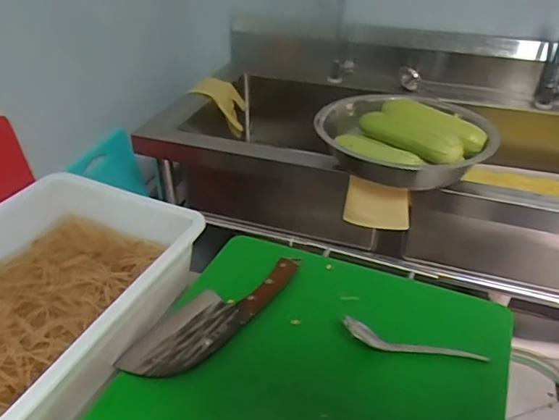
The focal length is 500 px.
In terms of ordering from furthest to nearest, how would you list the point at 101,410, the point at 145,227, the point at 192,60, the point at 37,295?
the point at 192,60
the point at 145,227
the point at 37,295
the point at 101,410

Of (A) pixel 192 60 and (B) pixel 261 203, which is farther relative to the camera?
(A) pixel 192 60

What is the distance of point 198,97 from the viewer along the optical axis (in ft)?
4.46

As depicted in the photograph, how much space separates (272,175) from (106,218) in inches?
18.05

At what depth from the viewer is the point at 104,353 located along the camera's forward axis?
1.914 feet

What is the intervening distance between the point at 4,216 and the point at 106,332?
0.925ft

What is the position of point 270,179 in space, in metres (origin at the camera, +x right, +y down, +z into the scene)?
(-0.021, -0.069, 1.145)

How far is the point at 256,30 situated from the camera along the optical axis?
1568mm

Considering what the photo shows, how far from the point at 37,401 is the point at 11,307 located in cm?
19.8

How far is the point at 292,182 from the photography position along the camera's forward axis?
1139mm

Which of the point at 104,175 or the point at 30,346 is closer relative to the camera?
the point at 30,346

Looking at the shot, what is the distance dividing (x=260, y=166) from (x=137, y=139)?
0.31 m

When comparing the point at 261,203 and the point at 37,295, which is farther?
the point at 261,203

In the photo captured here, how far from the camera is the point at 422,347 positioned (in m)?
0.60

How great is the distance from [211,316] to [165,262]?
0.09 meters

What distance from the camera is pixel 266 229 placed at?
1.29 m

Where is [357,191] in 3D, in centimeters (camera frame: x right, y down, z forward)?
(15.6, -3.7, 100.1)

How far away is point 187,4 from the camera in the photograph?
1532mm

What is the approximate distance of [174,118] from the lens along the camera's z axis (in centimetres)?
130.9

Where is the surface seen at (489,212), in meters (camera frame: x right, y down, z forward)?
(0.397, 0.005, 0.949)

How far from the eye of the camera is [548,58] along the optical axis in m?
1.36

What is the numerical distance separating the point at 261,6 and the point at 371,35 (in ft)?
1.09

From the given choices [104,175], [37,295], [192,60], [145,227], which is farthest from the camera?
[192,60]
